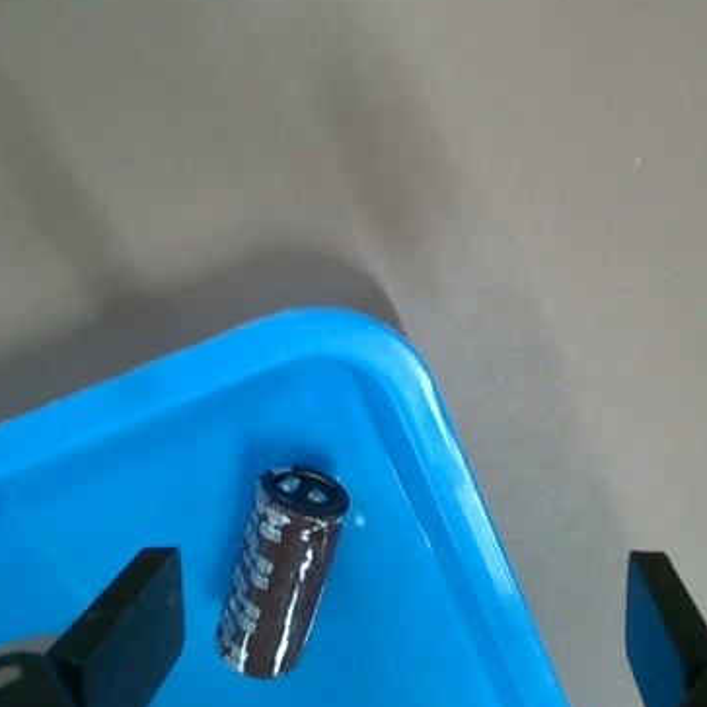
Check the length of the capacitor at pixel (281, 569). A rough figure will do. 0.07 m, roughly.
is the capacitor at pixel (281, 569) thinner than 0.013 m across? no
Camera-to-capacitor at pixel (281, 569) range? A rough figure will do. Around 0.23 m.
